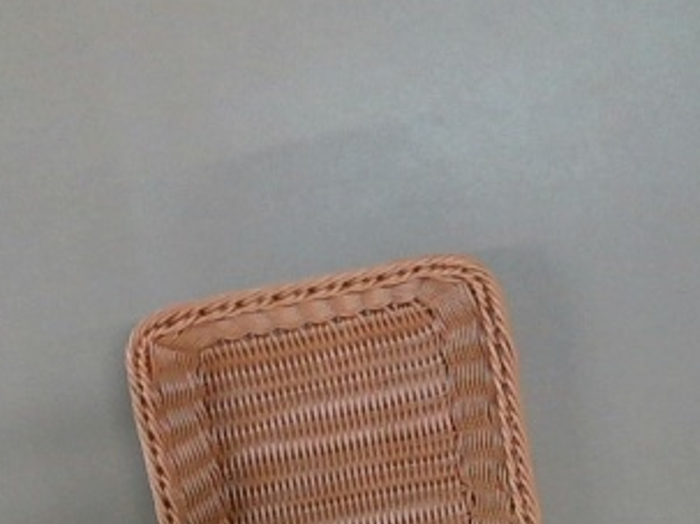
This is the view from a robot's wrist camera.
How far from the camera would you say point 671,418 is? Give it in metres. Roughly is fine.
Approximately 0.63 metres.
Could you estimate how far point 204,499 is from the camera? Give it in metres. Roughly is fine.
Approximately 0.60 metres.
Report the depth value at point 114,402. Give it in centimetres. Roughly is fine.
Approximately 62 centimetres.
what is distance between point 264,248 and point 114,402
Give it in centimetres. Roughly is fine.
Approximately 15 centimetres.
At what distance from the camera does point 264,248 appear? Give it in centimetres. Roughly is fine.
Approximately 62 centimetres.
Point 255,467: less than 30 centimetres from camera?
No.
